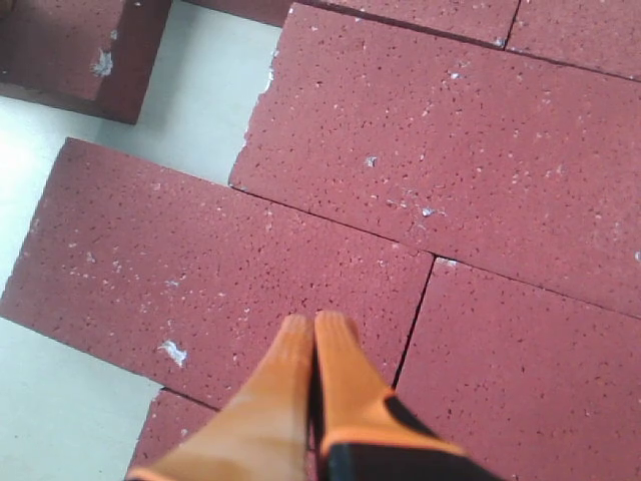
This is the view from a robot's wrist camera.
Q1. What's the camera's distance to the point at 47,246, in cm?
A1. 30.6

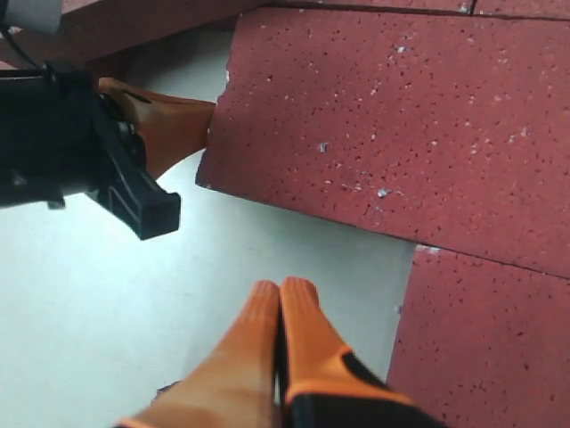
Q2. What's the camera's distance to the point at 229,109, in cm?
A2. 27.1

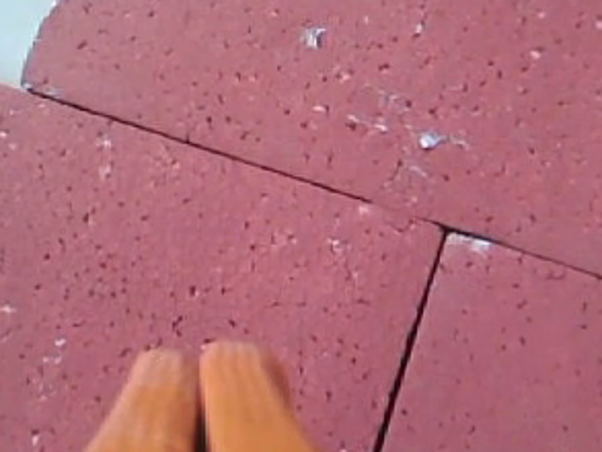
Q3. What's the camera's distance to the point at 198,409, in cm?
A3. 10.0

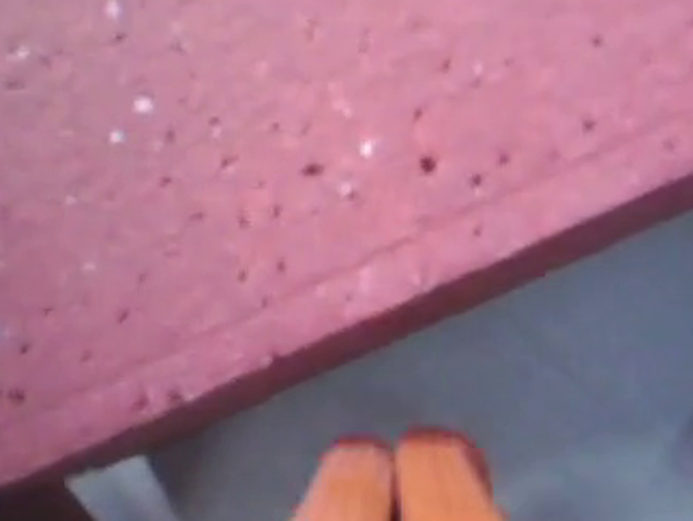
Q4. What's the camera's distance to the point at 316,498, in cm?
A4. 10.0

